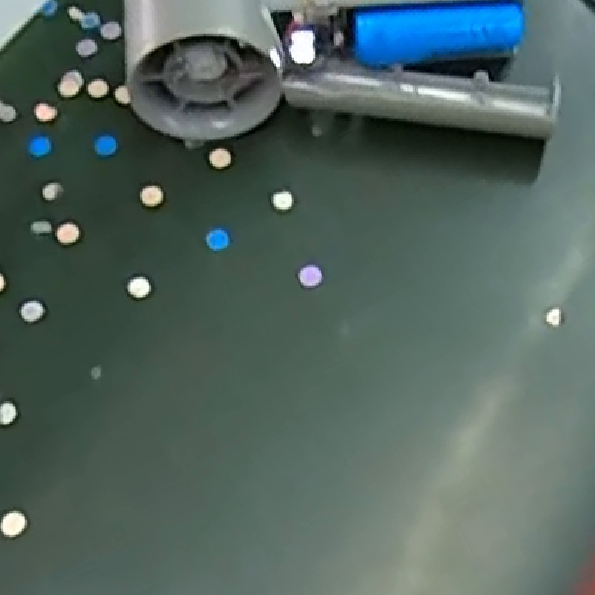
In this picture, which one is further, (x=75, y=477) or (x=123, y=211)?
(x=123, y=211)

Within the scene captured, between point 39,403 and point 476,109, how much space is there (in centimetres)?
19.7

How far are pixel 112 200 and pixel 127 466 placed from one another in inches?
4.24

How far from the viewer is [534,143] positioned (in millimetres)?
385

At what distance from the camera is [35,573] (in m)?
0.32

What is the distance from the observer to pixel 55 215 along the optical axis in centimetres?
38.5

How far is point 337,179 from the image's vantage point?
0.39 m

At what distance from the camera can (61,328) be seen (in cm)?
36.1

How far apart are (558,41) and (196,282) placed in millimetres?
187

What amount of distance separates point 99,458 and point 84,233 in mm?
91

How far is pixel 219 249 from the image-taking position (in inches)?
14.75

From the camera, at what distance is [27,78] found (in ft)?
1.37

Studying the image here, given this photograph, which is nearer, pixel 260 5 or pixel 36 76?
pixel 260 5

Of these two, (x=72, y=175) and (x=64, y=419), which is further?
(x=72, y=175)

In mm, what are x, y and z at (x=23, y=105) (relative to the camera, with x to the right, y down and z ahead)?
(-112, -78, 413)

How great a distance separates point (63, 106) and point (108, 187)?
4.5 centimetres

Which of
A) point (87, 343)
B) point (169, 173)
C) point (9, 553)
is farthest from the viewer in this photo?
point (169, 173)

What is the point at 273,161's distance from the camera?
1.288ft

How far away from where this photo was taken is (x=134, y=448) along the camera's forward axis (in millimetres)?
344

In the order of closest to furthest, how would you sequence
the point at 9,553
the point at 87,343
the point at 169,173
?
the point at 9,553, the point at 87,343, the point at 169,173

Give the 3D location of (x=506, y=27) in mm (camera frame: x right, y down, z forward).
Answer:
(82, -106, 387)

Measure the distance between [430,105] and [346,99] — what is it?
0.03 metres

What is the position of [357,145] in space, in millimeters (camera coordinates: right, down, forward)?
(24, -61, 397)
